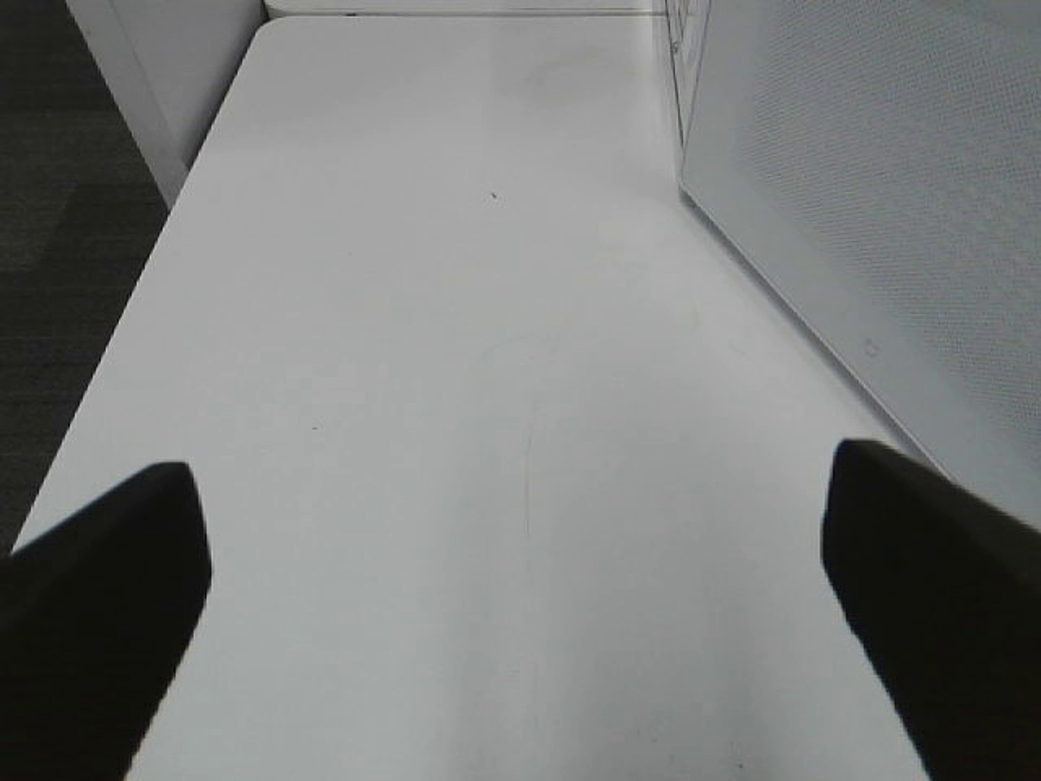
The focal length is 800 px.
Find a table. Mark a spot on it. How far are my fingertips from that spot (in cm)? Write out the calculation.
Where the fingertips would meet: at (517, 565), depth ≈ 12.1 cm
Table: at (409, 326), depth ≈ 47.8 cm
Ahead = object depth - fingertip depth = 47.8 - 12.1 = 35.7 cm
Right of the fingertips ≈ -6.5 cm
Down from the fingertips ≈ -4.8 cm
Straight-line distance = sqrt(ahead^2 + right^2 + down^2) = sqrt(35.7^2 + (-6.5)^2 + (-4.8)^2) = 36.6 cm
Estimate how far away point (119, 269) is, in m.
1.542
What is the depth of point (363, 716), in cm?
34.0
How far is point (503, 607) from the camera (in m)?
0.367
